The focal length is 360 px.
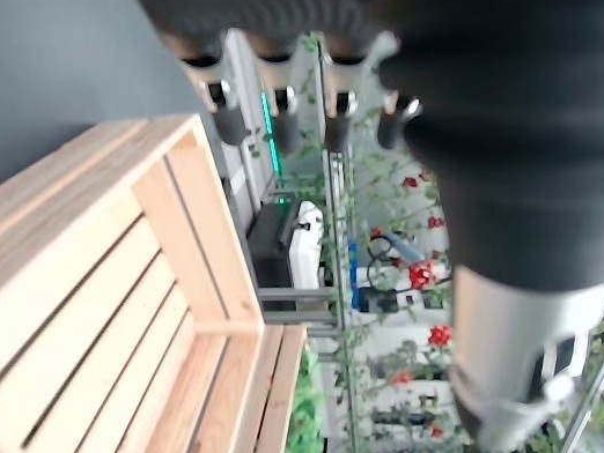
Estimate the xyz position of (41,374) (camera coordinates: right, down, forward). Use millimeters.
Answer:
(-179, 103, 256)

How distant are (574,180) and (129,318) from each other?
371 millimetres

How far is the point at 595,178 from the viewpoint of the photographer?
0.054m

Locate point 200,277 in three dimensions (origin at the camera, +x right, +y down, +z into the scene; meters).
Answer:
(-0.114, 0.060, 0.419)

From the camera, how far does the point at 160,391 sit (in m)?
0.376

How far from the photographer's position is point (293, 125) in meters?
0.178

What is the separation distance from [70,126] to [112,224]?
0.277ft

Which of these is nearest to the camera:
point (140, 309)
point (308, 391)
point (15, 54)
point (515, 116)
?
point (515, 116)

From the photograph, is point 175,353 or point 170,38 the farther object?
point 175,353

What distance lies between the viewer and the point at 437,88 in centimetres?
6.2

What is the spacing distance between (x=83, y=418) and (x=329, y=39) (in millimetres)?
323

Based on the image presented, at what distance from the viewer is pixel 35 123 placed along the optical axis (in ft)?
0.924

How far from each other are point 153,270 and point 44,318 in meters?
0.128

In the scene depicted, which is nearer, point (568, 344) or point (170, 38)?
point (568, 344)

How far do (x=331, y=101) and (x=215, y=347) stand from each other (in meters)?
0.370

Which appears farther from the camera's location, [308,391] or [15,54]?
[308,391]

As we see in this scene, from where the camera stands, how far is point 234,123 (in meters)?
0.164

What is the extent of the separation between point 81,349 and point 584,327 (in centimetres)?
33.3

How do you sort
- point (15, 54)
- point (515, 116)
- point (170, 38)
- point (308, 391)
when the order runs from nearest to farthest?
point (515, 116), point (170, 38), point (15, 54), point (308, 391)

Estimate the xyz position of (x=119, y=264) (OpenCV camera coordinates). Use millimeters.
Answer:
(-167, 36, 348)

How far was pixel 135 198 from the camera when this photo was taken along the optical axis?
37.3 centimetres

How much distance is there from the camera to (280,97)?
0.162m

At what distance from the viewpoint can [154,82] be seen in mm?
452
